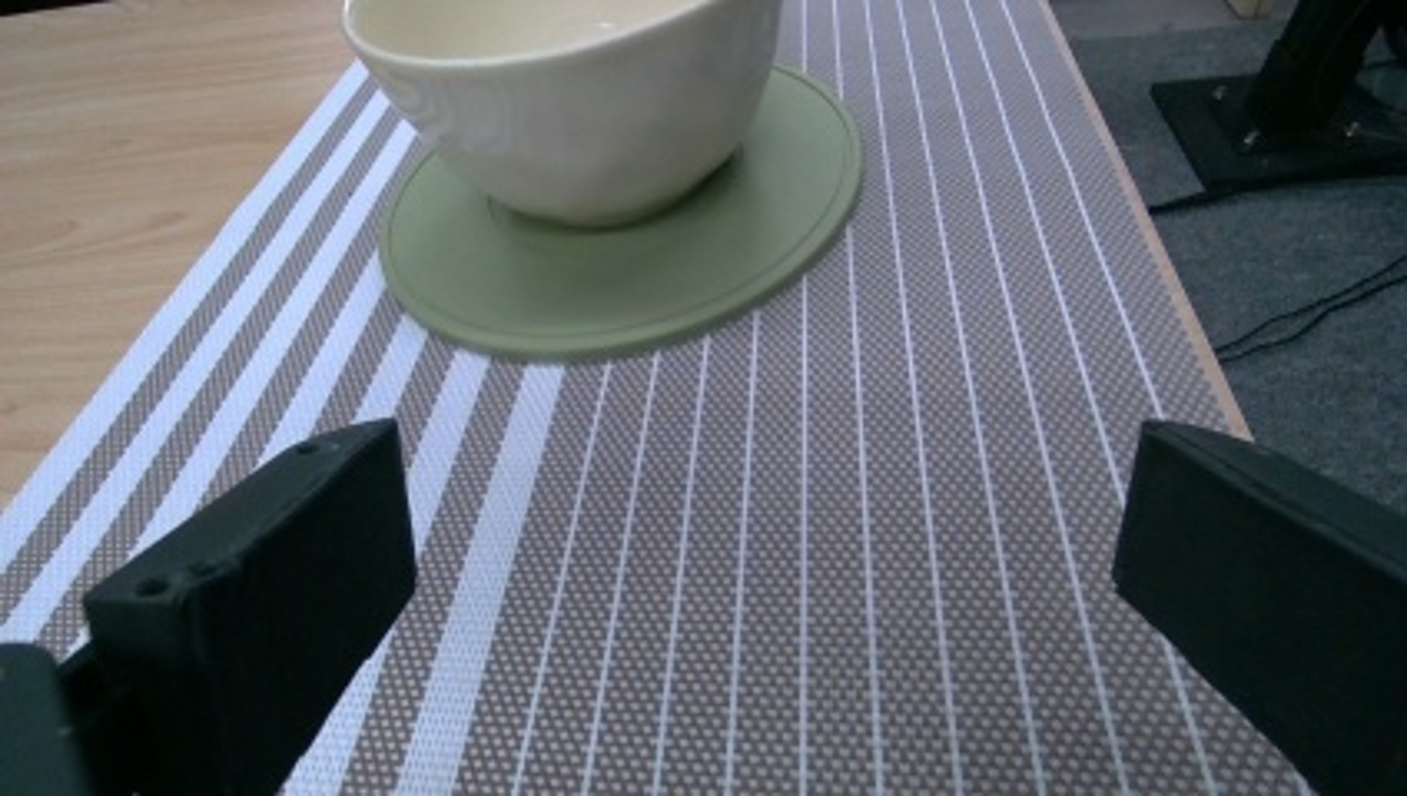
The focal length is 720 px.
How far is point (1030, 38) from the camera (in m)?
0.261
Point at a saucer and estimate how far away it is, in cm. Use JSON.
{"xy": [535, 290], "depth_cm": 20.8}
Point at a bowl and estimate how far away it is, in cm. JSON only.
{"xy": [579, 101], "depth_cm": 16.3}
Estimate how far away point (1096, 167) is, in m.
0.210
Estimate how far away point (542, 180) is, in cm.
18.6
